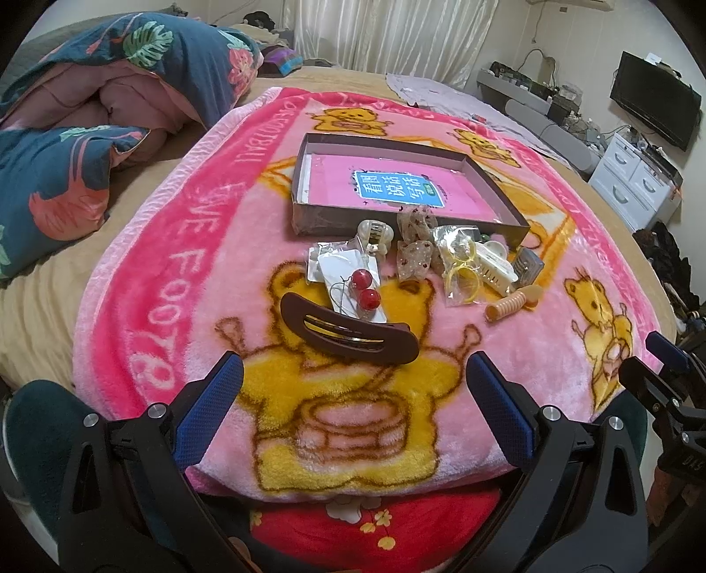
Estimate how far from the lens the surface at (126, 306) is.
189 mm
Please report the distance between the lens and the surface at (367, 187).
359 mm
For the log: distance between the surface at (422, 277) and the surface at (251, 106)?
586 mm
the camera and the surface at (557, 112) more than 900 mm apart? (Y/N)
Y
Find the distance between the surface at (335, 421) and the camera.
179 mm
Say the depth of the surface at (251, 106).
525 mm
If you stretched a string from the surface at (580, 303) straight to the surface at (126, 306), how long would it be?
537 mm
